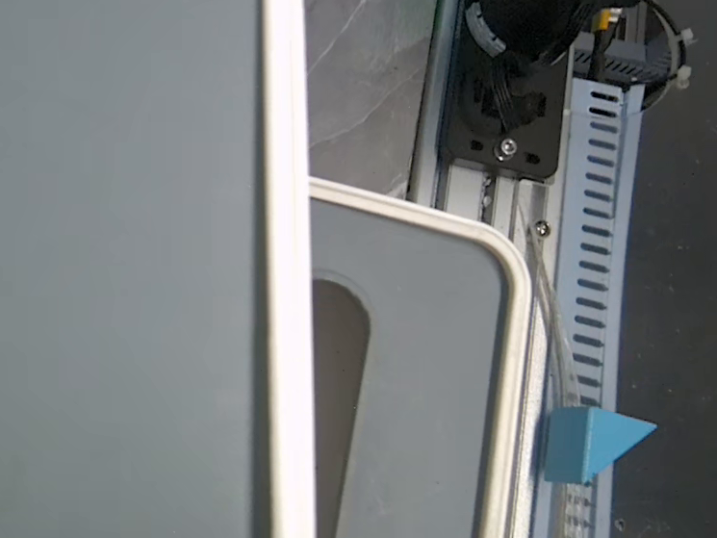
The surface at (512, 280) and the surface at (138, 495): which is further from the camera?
the surface at (512, 280)

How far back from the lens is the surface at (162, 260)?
79 mm

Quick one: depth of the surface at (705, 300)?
484 mm

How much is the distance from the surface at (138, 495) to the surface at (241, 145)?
44 mm

